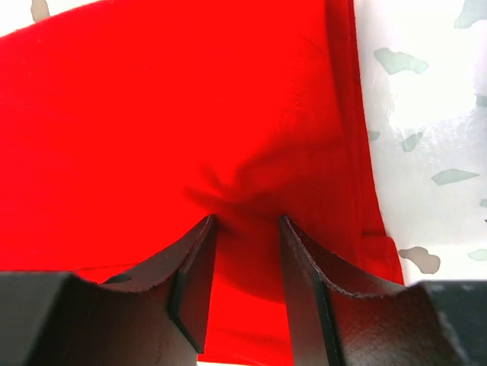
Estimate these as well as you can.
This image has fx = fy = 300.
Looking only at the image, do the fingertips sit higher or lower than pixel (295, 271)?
In the image, the fingertips appear higher than pixel (295, 271).
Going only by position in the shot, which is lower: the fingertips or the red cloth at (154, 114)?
The fingertips are lower in the shot.
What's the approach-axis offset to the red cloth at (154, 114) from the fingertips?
The approach-axis offset between the TCP and the red cloth at (154, 114) is 3.2 centimeters.
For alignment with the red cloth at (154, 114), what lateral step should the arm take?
Centering the tool tip on the red cloth at (154, 114) calls for a sideways translation of 4.3 centimeters left.
